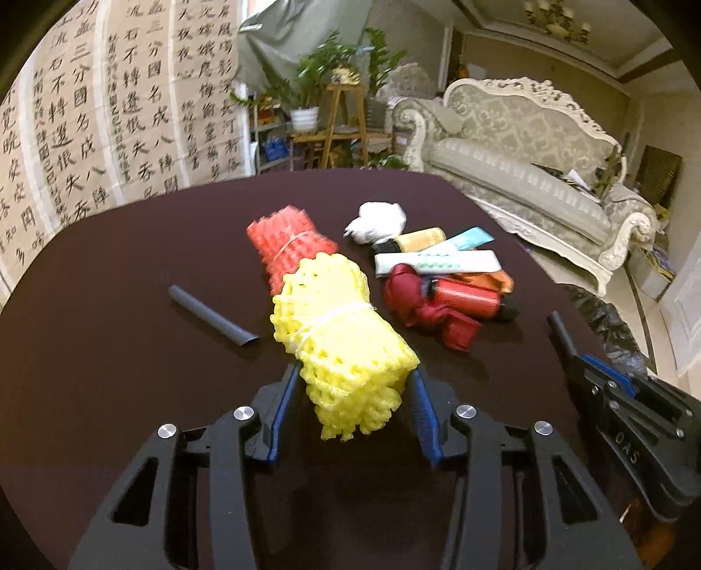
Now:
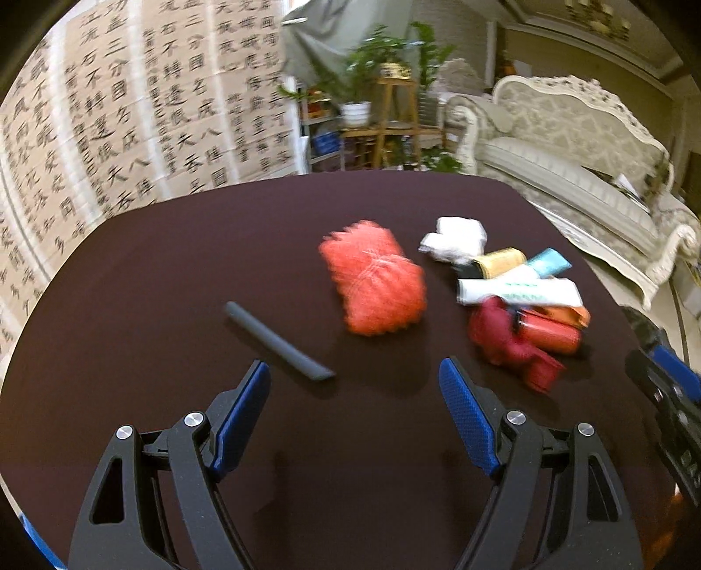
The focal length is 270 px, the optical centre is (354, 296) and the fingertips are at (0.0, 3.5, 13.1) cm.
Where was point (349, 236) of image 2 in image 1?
[271, 219]
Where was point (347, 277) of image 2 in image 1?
[269, 253]
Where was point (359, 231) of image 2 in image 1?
[280, 214]
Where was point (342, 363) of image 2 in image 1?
[267, 329]
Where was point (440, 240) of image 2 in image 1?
[361, 224]
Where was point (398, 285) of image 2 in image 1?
[310, 256]
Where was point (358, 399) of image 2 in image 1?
[279, 358]
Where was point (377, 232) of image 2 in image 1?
[293, 214]
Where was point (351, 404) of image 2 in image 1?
[273, 363]
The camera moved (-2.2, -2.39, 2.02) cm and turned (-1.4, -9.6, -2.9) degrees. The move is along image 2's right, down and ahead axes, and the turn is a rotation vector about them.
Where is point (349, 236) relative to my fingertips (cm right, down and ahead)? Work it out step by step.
Match in image 1: (271, 219)
Lens distortion: too large to triangulate
Depth by eye ~ 16.3 cm
Right of the camera = (x - centre x) * depth / focal length = (349 - 354) * 16.3 / 270 = -0.3 cm
Down from the camera = (y - centre y) * depth / focal length = (236 - 296) * 16.3 / 270 = -3.6 cm
Offset = (right, down, depth) - fingertips = (-0.3, -3.6, 16.3) - (0.0, 3.5, 13.1) = (-0.3, -7.1, 3.2) cm
Between the fingers? no
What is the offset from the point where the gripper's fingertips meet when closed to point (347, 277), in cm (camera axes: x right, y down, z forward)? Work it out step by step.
Match in image 1: (269, 253)
Lens distortion: small
Without the rotation = (269, 253) rotated by (1.4, 9.6, 2.9) degrees = (319, 245)
Shift in y = 245 - 277 = -32 px
Pixels from centre = 245 - 296 = -51 px
Depth = (focal length * move down - pixels from centre * move ahead) / shift = (270 * (-2.39) - (-51) * 2.02) / (-32) = (-645.3 - (-103.02)) / (-32) = -542.28 / (-32) = 16.9 cm
Right of the camera = (x - centre x) * depth / focal length = (347 - 354) * 16.9 / 270 = -0.4 cm
Down from the camera = (y - centre y) * depth / focal length = (277 - 296) * 16.9 / 270 = -1.2 cm
Offset = (right, down, depth) - fingertips = (-0.4, -1.2, 16.9) - (0.0, 3.5, 13.1) = (-0.4, -4.7, 3.8) cm
Between the fingers? no
